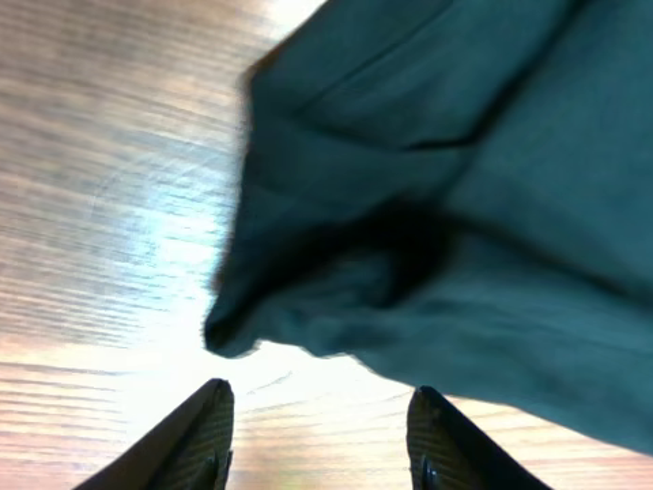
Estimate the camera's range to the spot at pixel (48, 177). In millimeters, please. 131mm.
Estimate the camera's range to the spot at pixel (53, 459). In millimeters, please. 207mm.
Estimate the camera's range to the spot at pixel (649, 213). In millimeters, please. 161mm.
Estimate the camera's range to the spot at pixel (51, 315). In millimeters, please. 160mm.
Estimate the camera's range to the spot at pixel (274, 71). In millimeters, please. 121mm.
